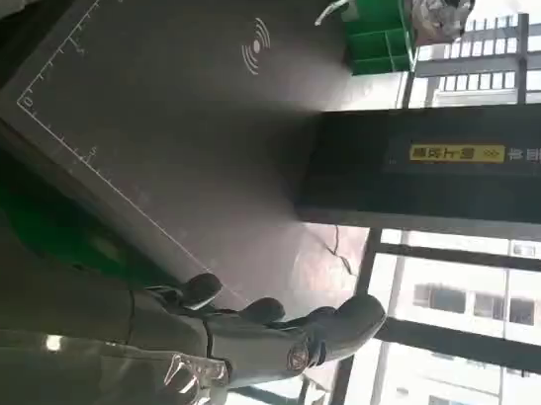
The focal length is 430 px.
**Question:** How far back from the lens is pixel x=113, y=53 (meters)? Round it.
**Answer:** I'd say 0.24 meters.

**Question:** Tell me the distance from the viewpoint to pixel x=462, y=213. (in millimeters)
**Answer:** Looks like 402 millimeters.

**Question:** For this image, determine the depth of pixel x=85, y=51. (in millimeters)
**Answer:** Close to 227 millimeters.

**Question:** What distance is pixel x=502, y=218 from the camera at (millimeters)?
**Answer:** I'd estimate 386 millimeters.

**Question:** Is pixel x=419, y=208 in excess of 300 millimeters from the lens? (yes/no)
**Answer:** Yes

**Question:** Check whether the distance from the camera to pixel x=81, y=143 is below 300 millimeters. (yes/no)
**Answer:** Yes

